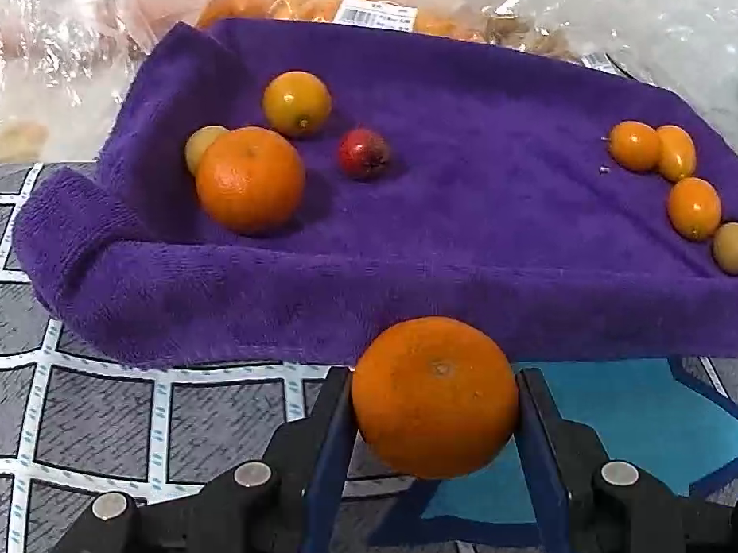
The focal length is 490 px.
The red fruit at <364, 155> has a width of 2.3cm.
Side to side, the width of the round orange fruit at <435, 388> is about 3.6cm.
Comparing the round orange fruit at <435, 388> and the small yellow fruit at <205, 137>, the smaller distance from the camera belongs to the round orange fruit.
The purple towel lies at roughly 21.4cm from the camera.
